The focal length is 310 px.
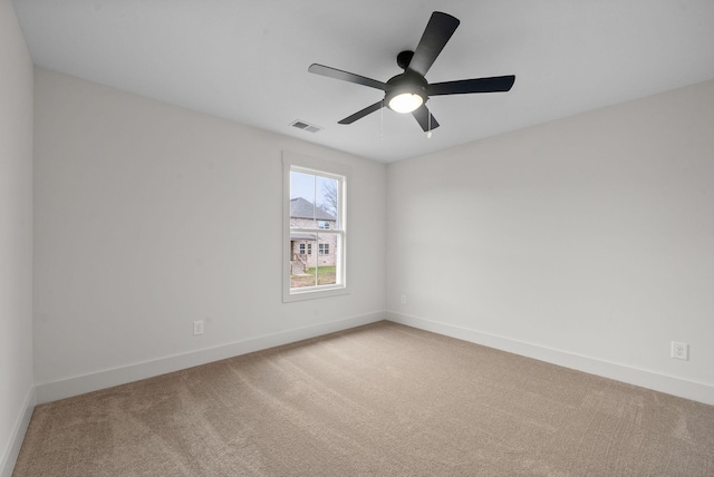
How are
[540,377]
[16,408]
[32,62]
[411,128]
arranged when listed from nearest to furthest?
[16,408], [32,62], [540,377], [411,128]

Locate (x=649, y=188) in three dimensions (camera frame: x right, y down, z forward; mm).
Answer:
(2516, -427, 2633)

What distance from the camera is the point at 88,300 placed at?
7.97ft

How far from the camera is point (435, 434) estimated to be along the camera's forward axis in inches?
77.3

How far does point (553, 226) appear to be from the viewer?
318 cm

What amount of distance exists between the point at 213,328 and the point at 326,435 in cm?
173

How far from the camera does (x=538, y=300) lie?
3270 mm

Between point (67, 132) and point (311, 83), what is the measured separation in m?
1.92

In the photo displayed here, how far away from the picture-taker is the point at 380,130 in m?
3.47

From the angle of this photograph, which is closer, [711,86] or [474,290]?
[711,86]

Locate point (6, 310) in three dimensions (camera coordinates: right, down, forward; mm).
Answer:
(-1828, 375, 1597)

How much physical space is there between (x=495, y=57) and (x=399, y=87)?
0.75 meters

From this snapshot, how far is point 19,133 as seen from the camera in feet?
6.18

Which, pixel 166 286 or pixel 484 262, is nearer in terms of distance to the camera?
pixel 166 286

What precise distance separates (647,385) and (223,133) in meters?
4.54

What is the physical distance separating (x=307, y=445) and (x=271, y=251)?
6.99 feet

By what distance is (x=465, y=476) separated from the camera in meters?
1.60

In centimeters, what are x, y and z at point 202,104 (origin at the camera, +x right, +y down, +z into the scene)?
(-144, -125, 285)

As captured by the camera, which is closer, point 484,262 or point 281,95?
point 281,95

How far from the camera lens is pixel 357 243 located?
4.50 metres

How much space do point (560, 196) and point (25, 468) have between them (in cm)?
443

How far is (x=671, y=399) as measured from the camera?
240cm

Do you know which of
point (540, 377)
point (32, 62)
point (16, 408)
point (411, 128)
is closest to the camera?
point (16, 408)
